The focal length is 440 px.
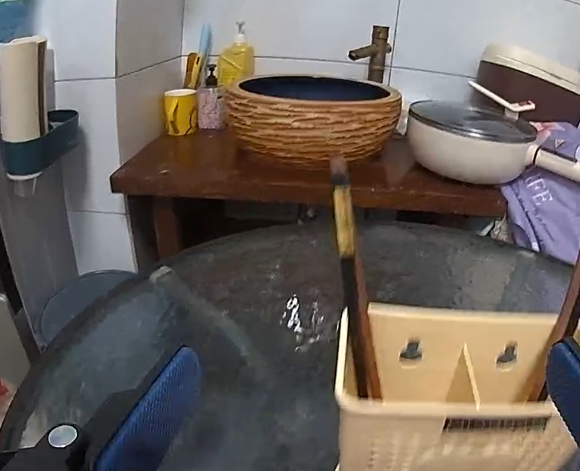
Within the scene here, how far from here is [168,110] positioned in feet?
3.41

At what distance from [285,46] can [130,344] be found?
0.94m

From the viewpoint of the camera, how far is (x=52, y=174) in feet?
2.81

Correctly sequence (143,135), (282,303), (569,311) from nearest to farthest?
(569,311)
(282,303)
(143,135)

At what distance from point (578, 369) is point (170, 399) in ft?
0.32

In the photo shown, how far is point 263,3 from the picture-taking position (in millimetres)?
1061

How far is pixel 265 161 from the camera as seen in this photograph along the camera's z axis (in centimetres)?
87.6

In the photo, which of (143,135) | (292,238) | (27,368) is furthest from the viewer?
(143,135)

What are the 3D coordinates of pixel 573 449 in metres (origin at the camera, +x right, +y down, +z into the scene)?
(0.147, 0.121, 0.177)

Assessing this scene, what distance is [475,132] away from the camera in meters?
0.74

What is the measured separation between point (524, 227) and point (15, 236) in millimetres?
1004

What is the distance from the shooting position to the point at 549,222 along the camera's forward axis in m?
0.75

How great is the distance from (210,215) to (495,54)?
798 millimetres

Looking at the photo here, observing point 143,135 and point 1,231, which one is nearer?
point 1,231

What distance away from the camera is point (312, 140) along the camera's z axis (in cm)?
79.5

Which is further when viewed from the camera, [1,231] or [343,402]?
[1,231]

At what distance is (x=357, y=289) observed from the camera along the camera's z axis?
0.727ft

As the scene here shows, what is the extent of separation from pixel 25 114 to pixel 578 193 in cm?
103.9

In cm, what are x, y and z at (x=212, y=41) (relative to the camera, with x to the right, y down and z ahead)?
(-23.4, -53.4, 111.9)

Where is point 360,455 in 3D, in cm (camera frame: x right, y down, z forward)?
(3.1, 11.0, 19.4)

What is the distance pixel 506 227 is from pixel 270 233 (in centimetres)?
48.4

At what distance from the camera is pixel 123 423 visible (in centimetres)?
8.1

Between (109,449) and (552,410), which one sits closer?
(109,449)
